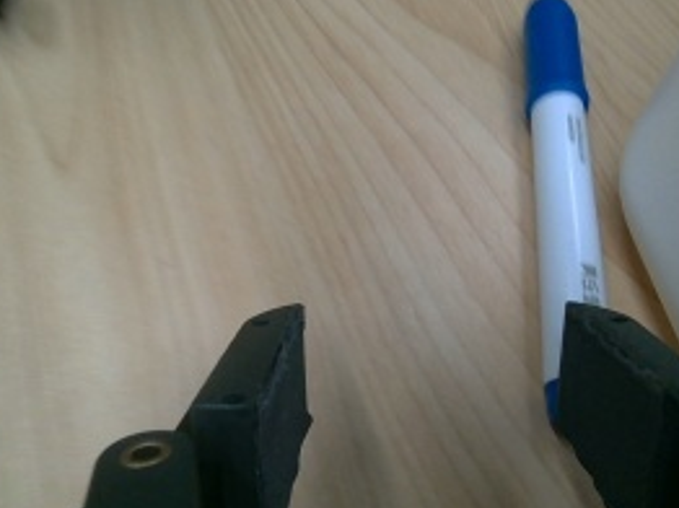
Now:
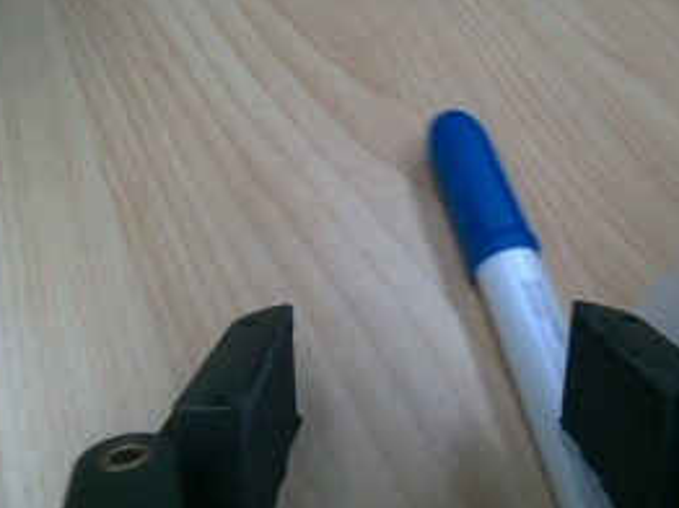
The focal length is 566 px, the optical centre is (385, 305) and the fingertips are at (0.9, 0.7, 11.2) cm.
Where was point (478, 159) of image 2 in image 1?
[556, 28]
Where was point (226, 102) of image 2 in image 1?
[328, 15]
